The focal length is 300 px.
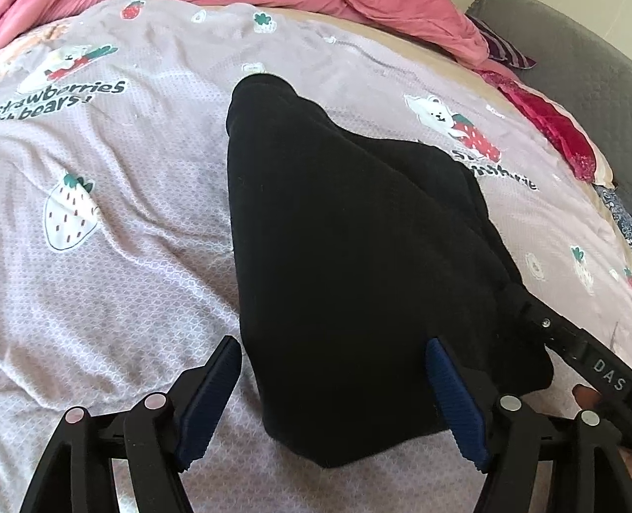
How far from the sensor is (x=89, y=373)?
11.6 centimetres

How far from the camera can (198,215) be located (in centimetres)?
19.2

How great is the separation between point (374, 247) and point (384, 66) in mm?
477

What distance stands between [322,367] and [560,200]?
0.54 meters

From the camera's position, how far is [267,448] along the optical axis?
4.84 inches

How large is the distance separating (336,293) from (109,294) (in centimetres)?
12.8

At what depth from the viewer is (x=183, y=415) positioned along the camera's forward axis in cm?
6.7

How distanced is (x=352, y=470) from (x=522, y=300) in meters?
0.14

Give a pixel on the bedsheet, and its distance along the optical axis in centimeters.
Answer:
[110, 257], 15.6 centimeters

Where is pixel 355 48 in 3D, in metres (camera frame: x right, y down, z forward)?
(0.067, -0.385, 0.464)

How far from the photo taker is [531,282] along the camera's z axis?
253mm

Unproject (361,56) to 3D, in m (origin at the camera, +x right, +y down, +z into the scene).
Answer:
(0.076, -0.360, 0.456)

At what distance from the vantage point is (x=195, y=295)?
0.527 ft

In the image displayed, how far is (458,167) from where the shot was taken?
239 millimetres

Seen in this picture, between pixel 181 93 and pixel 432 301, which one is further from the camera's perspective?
pixel 181 93

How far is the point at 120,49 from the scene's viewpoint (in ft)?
0.91

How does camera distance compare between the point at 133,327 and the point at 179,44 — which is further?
the point at 179,44
